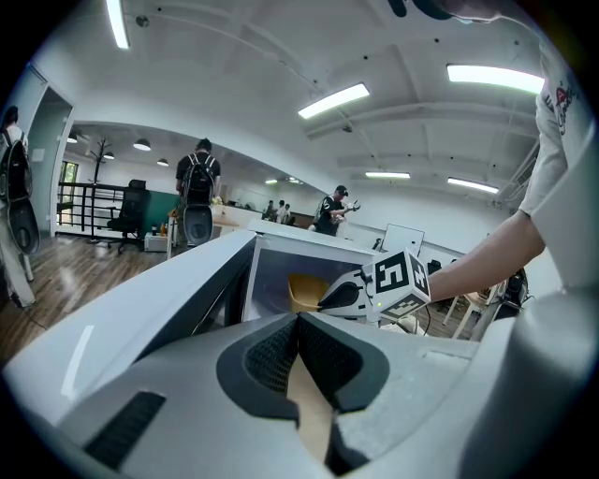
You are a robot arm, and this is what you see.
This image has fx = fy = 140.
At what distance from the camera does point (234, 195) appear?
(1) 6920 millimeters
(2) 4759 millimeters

(2)

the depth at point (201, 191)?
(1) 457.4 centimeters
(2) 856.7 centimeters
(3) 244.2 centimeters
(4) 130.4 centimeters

(4)

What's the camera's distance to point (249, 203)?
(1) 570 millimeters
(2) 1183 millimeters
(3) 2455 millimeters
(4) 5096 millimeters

(4)

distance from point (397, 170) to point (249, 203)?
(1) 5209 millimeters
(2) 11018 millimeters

(1)

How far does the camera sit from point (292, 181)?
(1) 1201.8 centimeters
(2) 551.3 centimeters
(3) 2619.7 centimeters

(2)

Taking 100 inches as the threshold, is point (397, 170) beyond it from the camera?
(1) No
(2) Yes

(2)

